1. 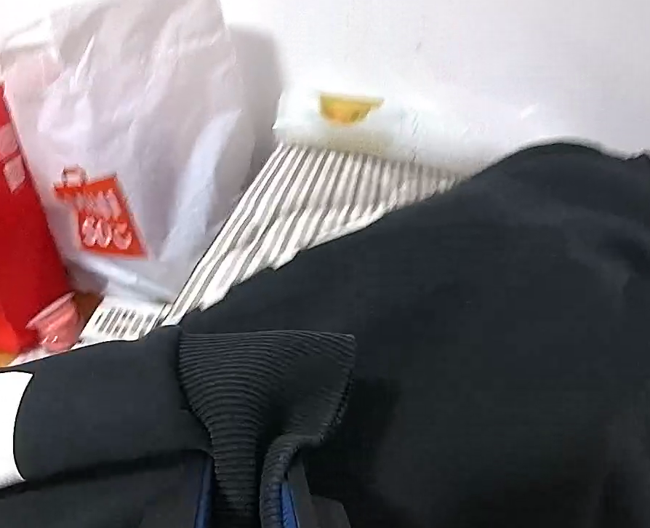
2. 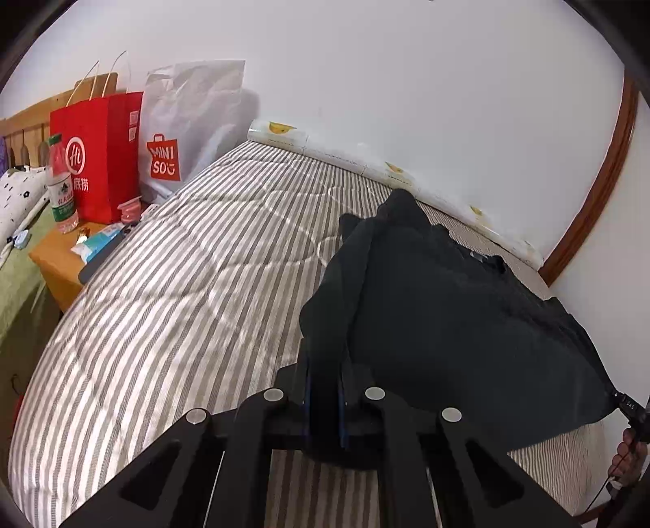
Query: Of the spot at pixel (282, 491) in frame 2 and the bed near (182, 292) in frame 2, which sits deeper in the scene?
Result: bed near (182, 292) in frame 2
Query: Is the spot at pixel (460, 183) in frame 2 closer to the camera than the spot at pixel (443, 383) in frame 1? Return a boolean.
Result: false
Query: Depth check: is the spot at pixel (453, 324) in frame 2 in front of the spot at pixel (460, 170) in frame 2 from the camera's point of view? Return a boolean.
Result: true
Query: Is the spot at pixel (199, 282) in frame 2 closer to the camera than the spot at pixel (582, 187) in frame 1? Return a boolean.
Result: true
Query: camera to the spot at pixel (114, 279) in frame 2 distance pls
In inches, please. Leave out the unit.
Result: 5.5
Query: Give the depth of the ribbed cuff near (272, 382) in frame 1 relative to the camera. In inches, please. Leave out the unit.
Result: 4.6
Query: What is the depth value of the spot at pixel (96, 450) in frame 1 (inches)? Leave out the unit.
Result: 4.0
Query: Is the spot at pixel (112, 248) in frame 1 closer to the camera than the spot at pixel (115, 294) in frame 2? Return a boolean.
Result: false
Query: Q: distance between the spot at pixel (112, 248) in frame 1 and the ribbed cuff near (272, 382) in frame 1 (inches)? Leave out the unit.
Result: 13.3
